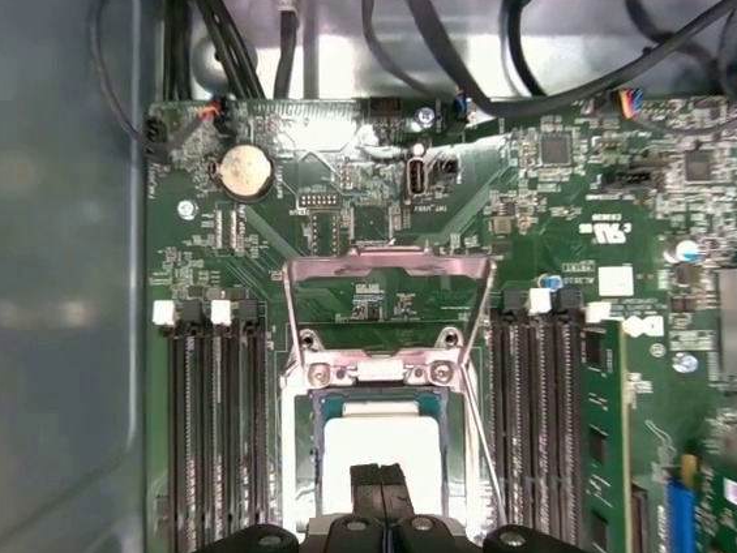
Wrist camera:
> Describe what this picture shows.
A gripper reaches in over a green circuit board in a metal case, with a processor in its socket, memory slots on both sides and black cables along the top.
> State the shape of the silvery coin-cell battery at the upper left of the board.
Round
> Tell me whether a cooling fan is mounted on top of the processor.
No, there isn't one.
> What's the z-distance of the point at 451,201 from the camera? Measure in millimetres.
Approx. 206 mm.
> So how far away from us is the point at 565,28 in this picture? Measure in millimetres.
Approx. 225 mm.
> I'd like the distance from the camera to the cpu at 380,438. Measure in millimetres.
Approx. 192 mm.
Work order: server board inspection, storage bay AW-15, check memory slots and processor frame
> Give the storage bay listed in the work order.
AW-15
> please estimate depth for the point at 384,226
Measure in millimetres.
Approx. 204 mm.
